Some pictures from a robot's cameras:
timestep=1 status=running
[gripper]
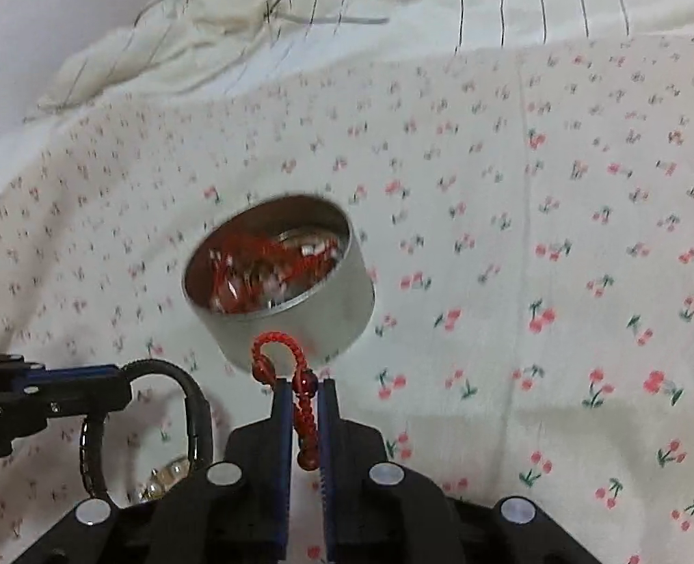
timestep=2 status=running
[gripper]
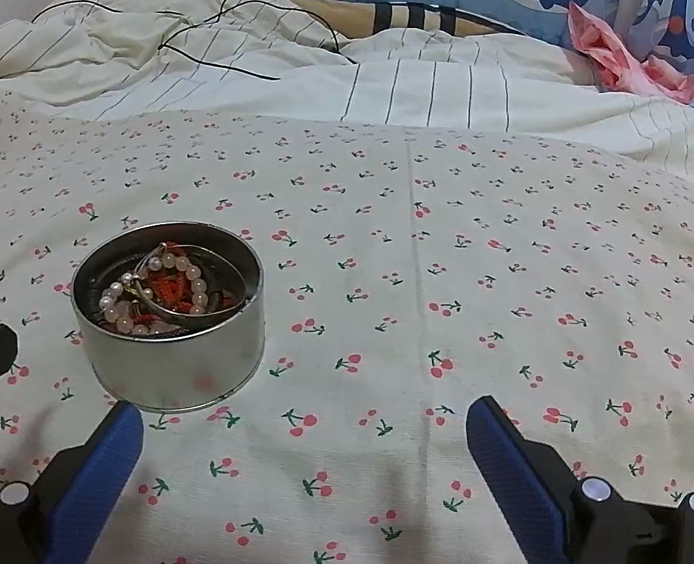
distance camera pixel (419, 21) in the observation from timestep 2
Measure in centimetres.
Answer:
81.1 cm
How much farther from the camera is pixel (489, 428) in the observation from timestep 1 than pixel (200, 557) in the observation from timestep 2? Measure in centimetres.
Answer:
2.6 cm
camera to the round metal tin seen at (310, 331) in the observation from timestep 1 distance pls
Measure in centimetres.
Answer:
20.0 cm
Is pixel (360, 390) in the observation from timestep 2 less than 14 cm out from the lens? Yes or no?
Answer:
no
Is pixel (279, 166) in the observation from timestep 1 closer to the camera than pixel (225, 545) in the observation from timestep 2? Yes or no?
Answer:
no
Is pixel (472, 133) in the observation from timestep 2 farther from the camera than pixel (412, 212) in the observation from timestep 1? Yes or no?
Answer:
yes
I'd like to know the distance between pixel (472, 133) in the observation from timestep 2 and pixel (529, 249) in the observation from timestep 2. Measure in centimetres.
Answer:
20.9 cm
